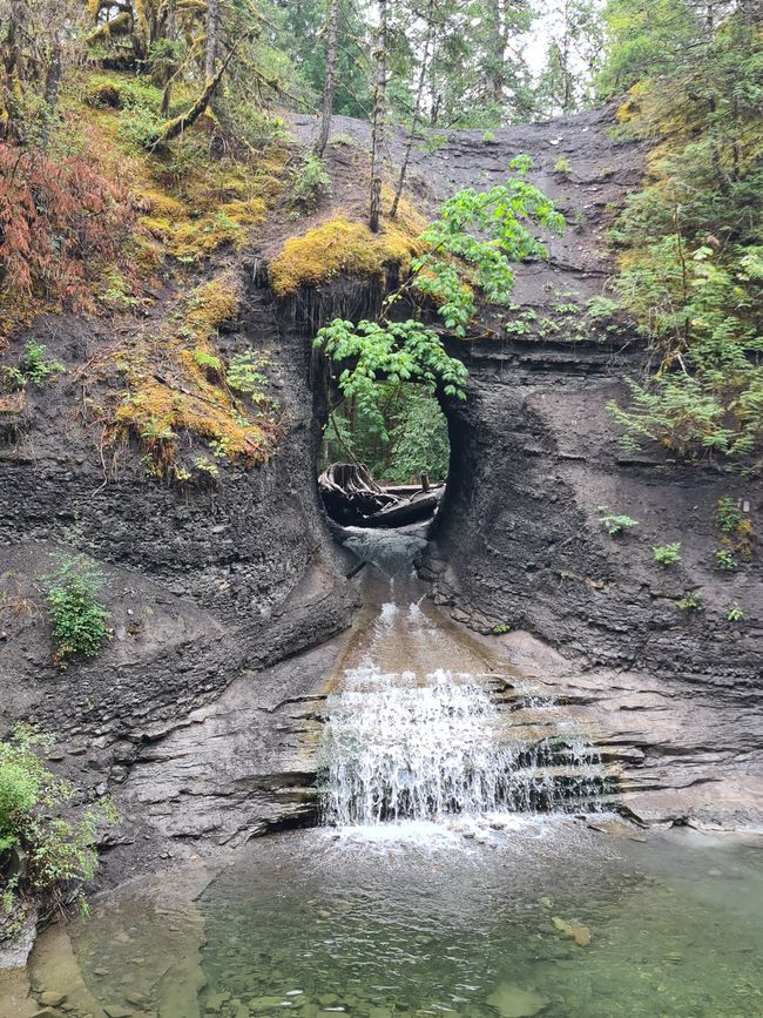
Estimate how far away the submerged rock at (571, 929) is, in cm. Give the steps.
Edge pixels: (552, 917), (591, 941)
Actual size ≈ 40.5 cm
Apparent size = √((591 − 552)² + (941 − 917)²) = 46 px
Focal length ≈ 640 px
Distance from the camera = focal length × actual size / apparent size = 640 × 40.5 / 46 = 563.5 cm
